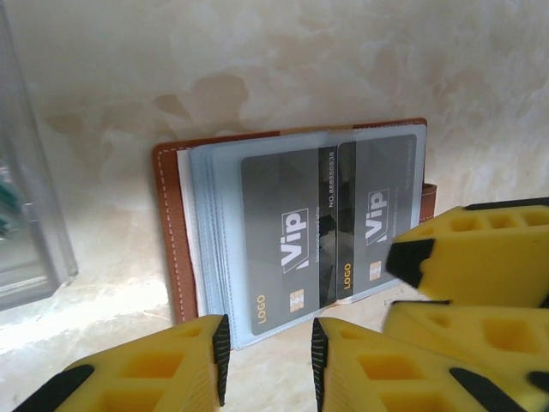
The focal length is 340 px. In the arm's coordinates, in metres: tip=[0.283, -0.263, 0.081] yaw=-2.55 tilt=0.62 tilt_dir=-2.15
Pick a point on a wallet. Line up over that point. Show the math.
Wallet: at (167, 233)
Where the gripper would land: (195, 265)
Offset right in the image ~ -0.009 m
Offset up in the image ~ 0.014 m
Image right, in the arm's axes = (cos(yaw), sin(yaw)) = (cos(-2.55), sin(-2.55)) = (-0.830, -0.558)
Image up, in the arm's axes = (-sin(yaw), cos(yaw)) = (0.558, -0.830)
Move = offset right * image right + offset up * image up = -0.009 * (-0.830, -0.558) + 0.014 * (0.558, -0.830) = (0.015, -0.007) m
New position = tip + move = (0.283, -0.263) + (0.015, -0.007) = (0.298, -0.270) m
Distance to move = sqrt(0.015**2 + (-0.007)**2) = 0.017 m
Lined up already (within 0.02 m)? 0.017 < 0.02, so yes
